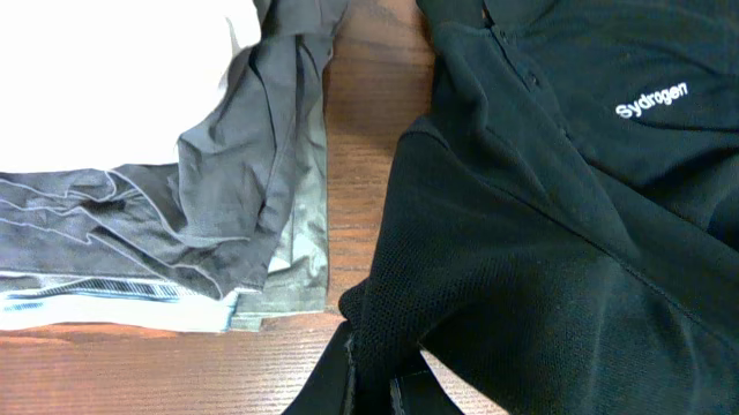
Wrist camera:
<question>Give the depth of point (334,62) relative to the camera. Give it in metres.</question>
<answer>0.292 metres</answer>
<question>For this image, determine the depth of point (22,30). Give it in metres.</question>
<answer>0.163 metres</answer>
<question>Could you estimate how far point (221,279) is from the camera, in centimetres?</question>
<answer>18.5 centimetres</answer>
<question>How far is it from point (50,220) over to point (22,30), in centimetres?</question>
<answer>10.5 centimetres</answer>
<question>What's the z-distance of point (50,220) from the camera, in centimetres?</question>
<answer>21.4 centimetres</answer>
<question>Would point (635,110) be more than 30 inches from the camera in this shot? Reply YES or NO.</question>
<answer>NO</answer>
